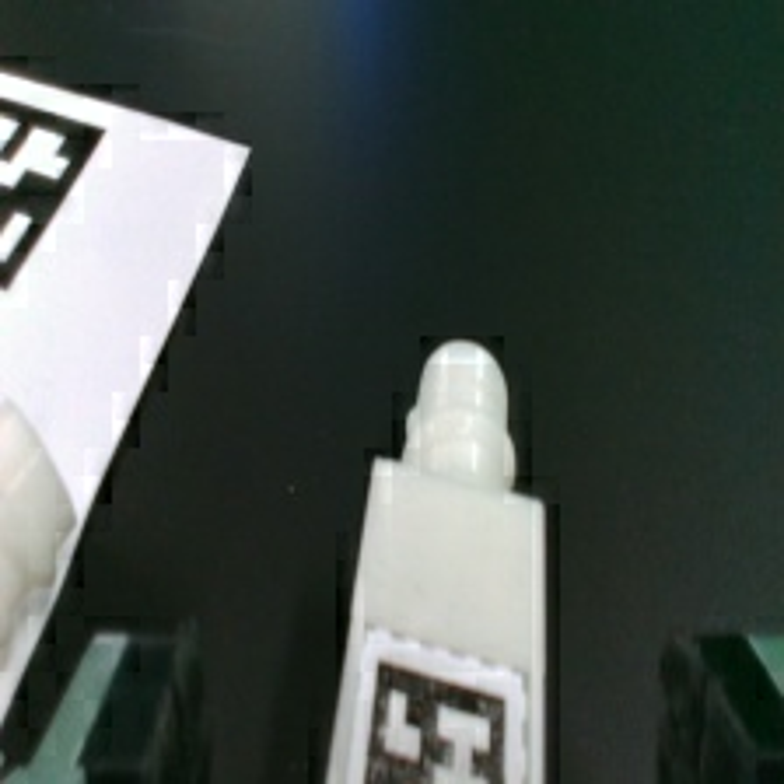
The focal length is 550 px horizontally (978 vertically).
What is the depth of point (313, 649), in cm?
11.6
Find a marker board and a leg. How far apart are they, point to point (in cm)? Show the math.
Marker board: at (89, 246), depth ≈ 16.3 cm
Leg: at (449, 561), depth ≈ 9.0 cm
Difference in the image plane ≈ 10.7 cm
Depth difference = 16.3 − 9.0 = 7.3 cm
Straight-line distance = √(difference in the image plane² + depth difference²) = √(10.7² + 7.3²) = 13.0 cm
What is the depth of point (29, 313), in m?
0.151
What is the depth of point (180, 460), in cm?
13.4
